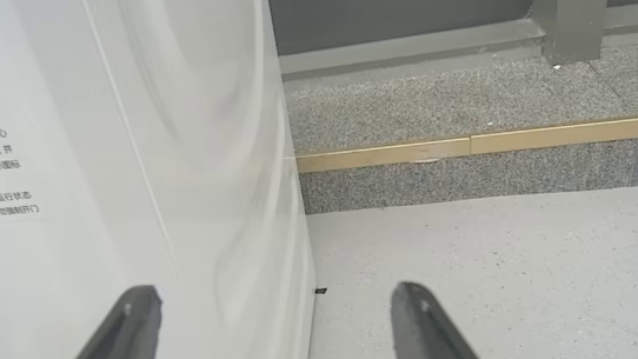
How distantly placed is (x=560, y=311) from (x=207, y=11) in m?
0.581

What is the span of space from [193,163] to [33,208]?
0.413 feet

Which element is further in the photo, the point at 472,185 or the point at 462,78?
the point at 462,78

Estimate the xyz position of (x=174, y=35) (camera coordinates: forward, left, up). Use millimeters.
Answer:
(337, 85, 83)

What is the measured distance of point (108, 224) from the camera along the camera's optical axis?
0.245m

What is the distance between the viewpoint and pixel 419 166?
0.941m

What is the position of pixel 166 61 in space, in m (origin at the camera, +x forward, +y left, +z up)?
(0.319, 0.085, 0.065)

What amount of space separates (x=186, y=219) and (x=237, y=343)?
0.123 m

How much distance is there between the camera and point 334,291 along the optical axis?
0.817 metres

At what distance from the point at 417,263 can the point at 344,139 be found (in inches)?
9.35

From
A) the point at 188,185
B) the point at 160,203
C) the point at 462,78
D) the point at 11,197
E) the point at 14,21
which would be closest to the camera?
the point at 14,21

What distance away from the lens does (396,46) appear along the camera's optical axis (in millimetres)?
1120

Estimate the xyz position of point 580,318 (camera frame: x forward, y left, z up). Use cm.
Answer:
(72.6, -31.9, -17.2)

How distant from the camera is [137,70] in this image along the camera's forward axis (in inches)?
11.16

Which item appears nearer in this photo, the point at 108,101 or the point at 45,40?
the point at 45,40

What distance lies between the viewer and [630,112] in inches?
35.61

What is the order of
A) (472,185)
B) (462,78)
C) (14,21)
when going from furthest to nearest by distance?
(462,78) > (472,185) > (14,21)

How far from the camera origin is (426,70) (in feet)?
3.731

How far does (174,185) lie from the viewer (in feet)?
1.044

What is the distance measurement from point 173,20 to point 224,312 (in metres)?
0.190

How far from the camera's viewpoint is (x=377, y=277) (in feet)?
2.742

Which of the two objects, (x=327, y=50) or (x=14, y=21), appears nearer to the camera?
(x=14, y=21)

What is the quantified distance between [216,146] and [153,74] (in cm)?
10.7
